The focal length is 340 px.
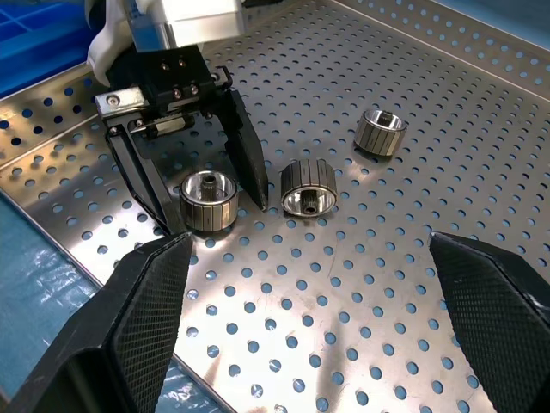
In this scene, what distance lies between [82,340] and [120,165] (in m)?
0.139

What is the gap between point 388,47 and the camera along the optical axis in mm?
358

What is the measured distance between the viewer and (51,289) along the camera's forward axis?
179 mm

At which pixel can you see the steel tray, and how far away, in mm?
(482, 102), 323 mm

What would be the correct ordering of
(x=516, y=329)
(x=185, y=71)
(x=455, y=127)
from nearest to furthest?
(x=516, y=329), (x=185, y=71), (x=455, y=127)

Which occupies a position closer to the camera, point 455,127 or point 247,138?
point 247,138

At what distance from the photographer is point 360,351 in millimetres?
186

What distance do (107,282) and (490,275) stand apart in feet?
0.267

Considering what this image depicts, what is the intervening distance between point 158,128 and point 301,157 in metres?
0.107

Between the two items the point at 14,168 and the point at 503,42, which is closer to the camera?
the point at 14,168

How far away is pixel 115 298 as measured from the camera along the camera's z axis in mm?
65

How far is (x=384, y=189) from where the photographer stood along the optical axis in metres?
0.250

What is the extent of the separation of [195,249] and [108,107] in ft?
0.303

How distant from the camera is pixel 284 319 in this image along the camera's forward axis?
19.1cm

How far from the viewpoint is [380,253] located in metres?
0.221

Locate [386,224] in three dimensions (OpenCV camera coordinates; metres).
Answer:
(0.079, 0.011, 0.234)

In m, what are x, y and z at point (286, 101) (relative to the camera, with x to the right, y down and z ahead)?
(0.013, -0.092, 0.290)

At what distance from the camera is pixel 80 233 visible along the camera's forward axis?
7.95 inches
